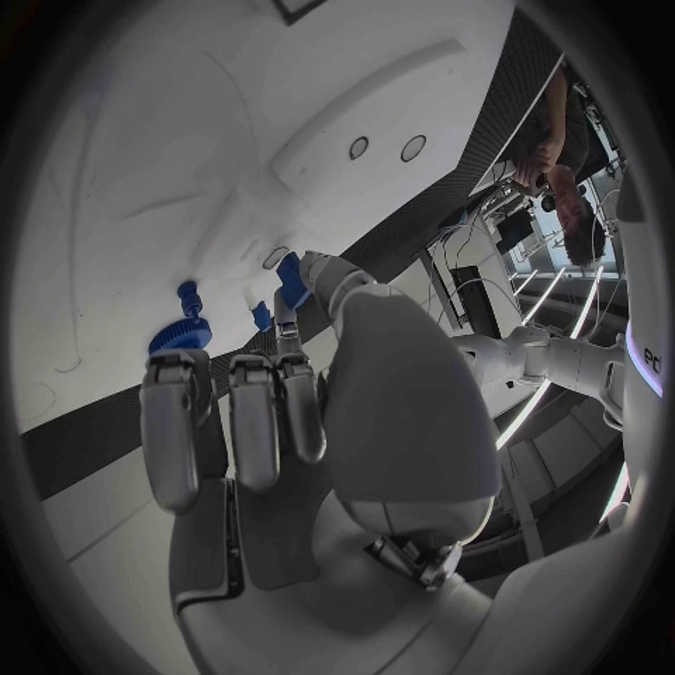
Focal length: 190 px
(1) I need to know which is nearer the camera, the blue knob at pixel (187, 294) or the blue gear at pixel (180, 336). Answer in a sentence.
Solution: Between the blue knob at pixel (187, 294) and the blue gear at pixel (180, 336), the one more in the foreground is the blue knob.
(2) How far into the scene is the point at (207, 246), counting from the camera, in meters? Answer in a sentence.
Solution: The camera is separated from the point at (207, 246) by 0.087m.
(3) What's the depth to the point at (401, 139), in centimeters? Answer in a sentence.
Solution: Looking through the camera, the point at (401, 139) is about 9.0cm away.
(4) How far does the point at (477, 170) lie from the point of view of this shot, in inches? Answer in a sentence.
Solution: The point at (477, 170) is at a depth of 8.6in.
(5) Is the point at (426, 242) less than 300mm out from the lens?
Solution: No.
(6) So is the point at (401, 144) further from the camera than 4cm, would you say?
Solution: Yes.
